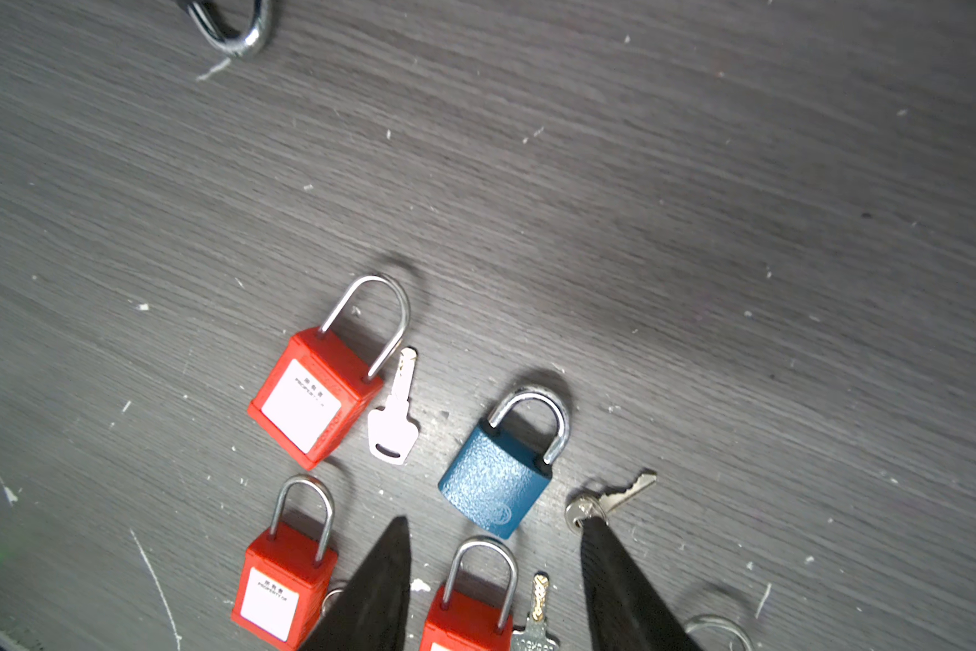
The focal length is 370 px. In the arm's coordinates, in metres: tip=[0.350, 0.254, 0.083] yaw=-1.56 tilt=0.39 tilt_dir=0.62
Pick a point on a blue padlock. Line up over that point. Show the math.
Blue padlock: pixel (495, 478)
Going straight down, the gripper lands at: (535, 421)
Gap right in the picture ≈ -0.014 m
Gap up in the picture ≈ -0.019 m
Picture right, in the arm's axes = (cos(yaw), sin(yaw)) = (cos(-1.56), sin(-1.56)) = (0.011, -1.000)
Picture up, in the arm's axes = (-sin(yaw), cos(yaw)) = (1.000, 0.011)
Move = gap right * picture right + gap up * picture up = -0.014 * (0.011, -1.000) + (-0.019) * (1.000, 0.011) = (-0.019, 0.014) m
Target = tip + move = (0.350, 0.254) + (-0.019, 0.014) = (0.331, 0.268) m
Distance to move = sqrt((-0.019)^2 + 0.014^2) = 0.024 m
Lined up to begin with (within 0.02 m)? 0.024 >= 0.02, so no
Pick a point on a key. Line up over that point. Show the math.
Key: pixel (392, 430)
Going straight down, the gripper lands at: (535, 421)
Gap right in the picture ≈ -0.066 m
Gap up in the picture ≈ -0.009 m
Picture right, in the arm's axes = (cos(yaw), sin(yaw)) = (cos(-1.56), sin(-1.56)) = (0.011, -1.000)
Picture up, in the arm's axes = (-sin(yaw), cos(yaw)) = (1.000, 0.011)
Move = gap right * picture right + gap up * picture up = -0.066 * (0.011, -1.000) + (-0.009) * (1.000, 0.011) = (-0.010, 0.066) m
Target = tip + move = (0.350, 0.254) + (-0.010, 0.066) = (0.340, 0.320) m
Distance to move = sqrt((-0.010)^2 + 0.066^2) = 0.067 m
Lined up to begin with (within 0.02 m)? 0.067 >= 0.02, so no
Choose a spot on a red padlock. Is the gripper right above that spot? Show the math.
Red padlock: pixel (318, 390)
Going straight down, the gripper lands at: (535, 421)
Gap right in the picture ≈ -0.088 m
Gap up in the picture ≈ 0.013 m
Picture right, in the arm's axes = (cos(yaw), sin(yaw)) = (cos(-1.56), sin(-1.56)) = (0.011, -1.000)
Picture up, in the arm's axes = (-sin(yaw), cos(yaw)) = (1.000, 0.011)
Move = gap right * picture right + gap up * picture up = -0.088 * (0.011, -1.000) + 0.013 * (1.000, 0.011) = (0.012, 0.088) m
Target = tip + move = (0.350, 0.254) + (0.012, 0.088) = (0.362, 0.342) m
Distance to move = sqrt(0.012^2 + 0.088^2) = 0.089 m
Lined up (within 0.02 m)? 0.089 >= 0.02, so no
